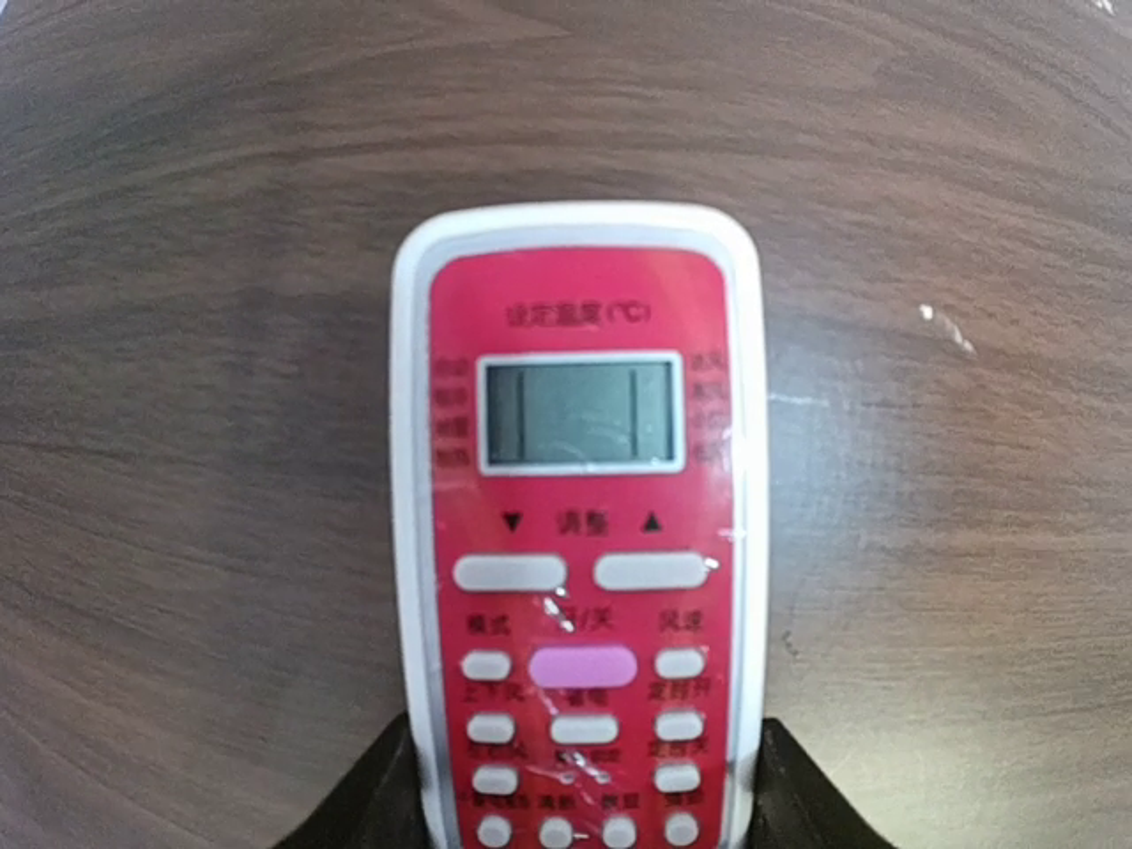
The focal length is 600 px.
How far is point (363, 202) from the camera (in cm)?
9.8
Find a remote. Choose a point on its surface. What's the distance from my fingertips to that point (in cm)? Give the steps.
Where the fingertips would meet: pixel (588, 750), depth ~ 9.3 cm
Remote: pixel (579, 531), depth ~ 7.4 cm
Forward = object depth - fingertip depth = 7.4 - 9.3 = -1.9 cm
Right of the fingertips ~ -0.1 cm
Down from the fingertips ~ -4.2 cm
Distance = sqrt(forward**2 + right**2 + down**2) = sqrt((-1.9)**2 + (-0.1)**2 + (-4.2)**2) = 4.6 cm
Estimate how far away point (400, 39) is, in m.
0.098
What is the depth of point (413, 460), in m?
0.075
